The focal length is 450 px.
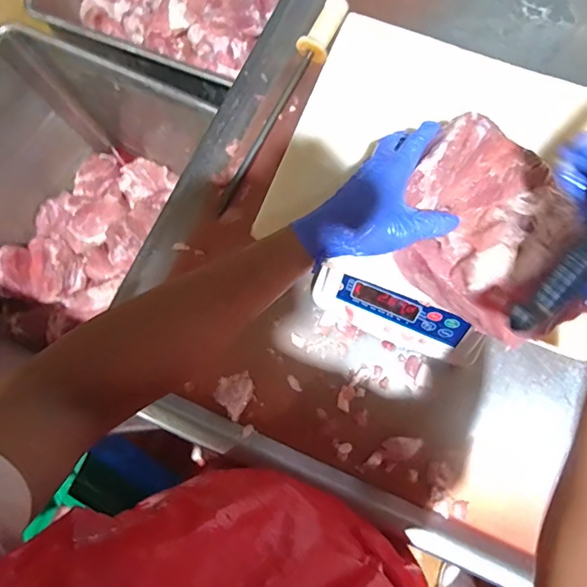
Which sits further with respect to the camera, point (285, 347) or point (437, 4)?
point (437, 4)

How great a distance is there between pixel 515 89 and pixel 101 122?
115.7 cm

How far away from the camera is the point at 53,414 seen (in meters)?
0.334

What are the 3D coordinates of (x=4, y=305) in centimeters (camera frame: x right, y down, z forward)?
(-75.7, 3.0, 123.9)

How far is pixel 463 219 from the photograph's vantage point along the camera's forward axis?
405mm

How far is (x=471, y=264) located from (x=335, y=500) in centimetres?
30.2

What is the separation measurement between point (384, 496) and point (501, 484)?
164mm

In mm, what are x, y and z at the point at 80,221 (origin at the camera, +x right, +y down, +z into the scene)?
(-575, -195, 1257)

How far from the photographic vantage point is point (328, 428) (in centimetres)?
60.7

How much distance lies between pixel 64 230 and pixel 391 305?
104.9 cm

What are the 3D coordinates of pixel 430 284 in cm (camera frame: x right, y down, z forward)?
(13.2, -0.9, 42.4)

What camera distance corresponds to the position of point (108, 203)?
125.8 cm

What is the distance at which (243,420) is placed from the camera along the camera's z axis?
61.6cm

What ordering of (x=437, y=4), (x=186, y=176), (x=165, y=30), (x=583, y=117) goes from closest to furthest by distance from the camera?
(x=583, y=117) < (x=186, y=176) < (x=437, y=4) < (x=165, y=30)

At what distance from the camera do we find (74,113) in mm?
1222

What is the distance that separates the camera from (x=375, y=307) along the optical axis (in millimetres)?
572

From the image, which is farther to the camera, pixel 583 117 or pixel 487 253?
pixel 583 117

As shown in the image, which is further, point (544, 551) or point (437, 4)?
point (437, 4)

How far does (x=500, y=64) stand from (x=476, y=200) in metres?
0.219

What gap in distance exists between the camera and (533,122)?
0.490 m

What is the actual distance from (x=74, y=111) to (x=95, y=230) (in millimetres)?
313

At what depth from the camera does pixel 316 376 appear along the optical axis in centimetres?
62.1

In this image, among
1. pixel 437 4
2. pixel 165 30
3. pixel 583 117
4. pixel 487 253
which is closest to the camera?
pixel 487 253
